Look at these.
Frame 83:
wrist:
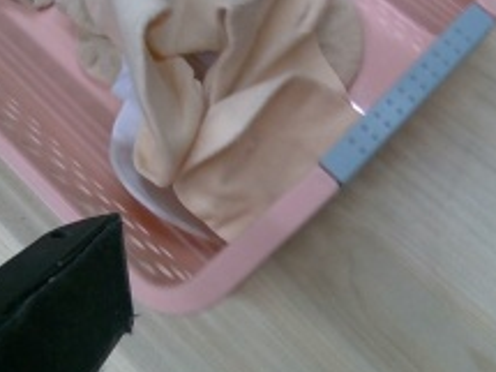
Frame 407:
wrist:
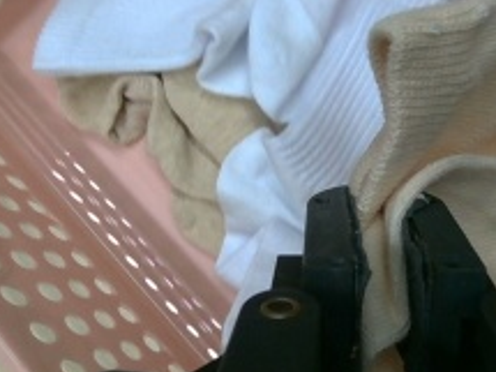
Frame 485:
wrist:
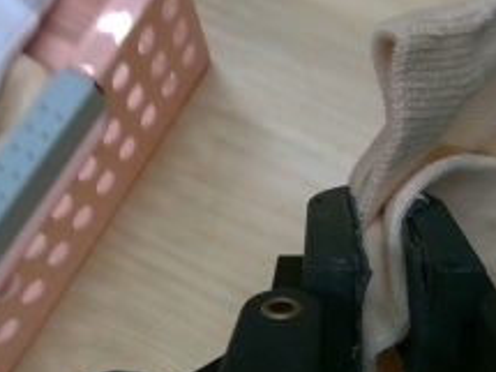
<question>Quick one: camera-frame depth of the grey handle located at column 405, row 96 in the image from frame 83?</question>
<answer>6.1 inches</answer>
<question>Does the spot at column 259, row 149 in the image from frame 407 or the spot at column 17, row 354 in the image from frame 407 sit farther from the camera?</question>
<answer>the spot at column 259, row 149 in the image from frame 407</answer>
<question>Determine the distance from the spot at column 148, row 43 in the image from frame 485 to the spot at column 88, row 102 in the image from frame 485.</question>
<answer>1.8 inches</answer>
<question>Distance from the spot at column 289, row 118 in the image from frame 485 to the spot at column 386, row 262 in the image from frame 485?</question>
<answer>5.4 inches</answer>
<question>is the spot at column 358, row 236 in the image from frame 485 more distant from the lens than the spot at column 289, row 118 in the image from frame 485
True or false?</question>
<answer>false</answer>
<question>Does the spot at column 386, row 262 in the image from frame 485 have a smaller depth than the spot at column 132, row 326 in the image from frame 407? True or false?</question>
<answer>true</answer>
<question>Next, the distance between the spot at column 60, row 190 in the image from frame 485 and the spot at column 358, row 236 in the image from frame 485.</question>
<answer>4.5 inches</answer>
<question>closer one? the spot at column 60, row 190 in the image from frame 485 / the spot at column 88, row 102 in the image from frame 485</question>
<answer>the spot at column 88, row 102 in the image from frame 485</answer>
